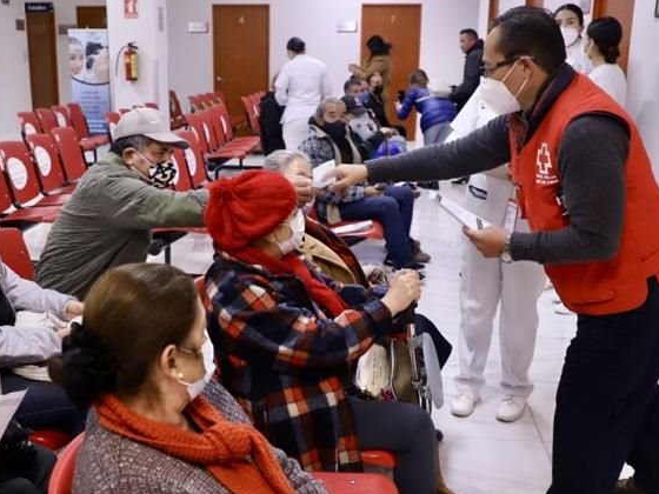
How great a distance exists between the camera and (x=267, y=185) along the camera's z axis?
76.0 inches

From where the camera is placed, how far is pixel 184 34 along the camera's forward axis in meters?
13.1

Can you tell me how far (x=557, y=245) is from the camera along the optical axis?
2040 millimetres

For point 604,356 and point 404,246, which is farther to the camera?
point 404,246

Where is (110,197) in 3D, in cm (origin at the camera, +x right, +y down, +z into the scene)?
(-79, -18, 282)

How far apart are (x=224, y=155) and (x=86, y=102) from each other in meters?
3.57

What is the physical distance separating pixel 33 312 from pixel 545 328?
111 inches

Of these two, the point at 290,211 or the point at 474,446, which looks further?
the point at 474,446

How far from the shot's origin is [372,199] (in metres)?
4.80

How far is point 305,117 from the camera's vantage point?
7.50 meters

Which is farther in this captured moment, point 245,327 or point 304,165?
point 304,165

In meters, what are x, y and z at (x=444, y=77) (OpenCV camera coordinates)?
(1.80, -2.69, 13.00)

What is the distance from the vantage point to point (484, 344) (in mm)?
3314

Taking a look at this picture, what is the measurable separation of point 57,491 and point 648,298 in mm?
1609

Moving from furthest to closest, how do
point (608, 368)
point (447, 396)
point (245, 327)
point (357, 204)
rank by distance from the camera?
1. point (357, 204)
2. point (447, 396)
3. point (608, 368)
4. point (245, 327)

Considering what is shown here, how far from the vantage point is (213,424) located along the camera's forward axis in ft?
4.34

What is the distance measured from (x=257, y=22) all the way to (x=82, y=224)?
10.7 metres

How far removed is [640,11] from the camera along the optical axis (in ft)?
15.0

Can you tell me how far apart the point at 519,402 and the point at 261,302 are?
1747 millimetres

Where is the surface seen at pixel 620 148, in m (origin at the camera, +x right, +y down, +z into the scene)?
(0.70, -0.23, 2.00)

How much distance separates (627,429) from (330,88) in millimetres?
6550

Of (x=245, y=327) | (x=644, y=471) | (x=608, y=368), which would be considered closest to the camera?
(x=245, y=327)

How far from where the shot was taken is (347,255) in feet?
8.62
